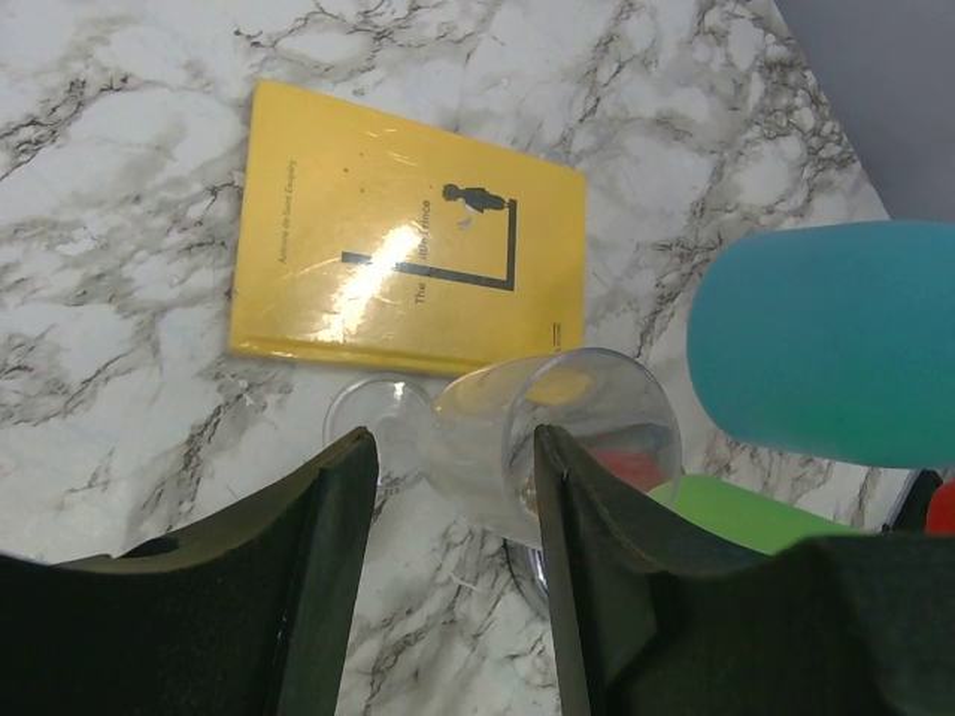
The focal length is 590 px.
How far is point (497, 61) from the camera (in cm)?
39.6
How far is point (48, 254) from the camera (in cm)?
27.1
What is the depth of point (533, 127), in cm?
40.5
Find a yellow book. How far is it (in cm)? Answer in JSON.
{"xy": [406, 245], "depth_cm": 33.8}
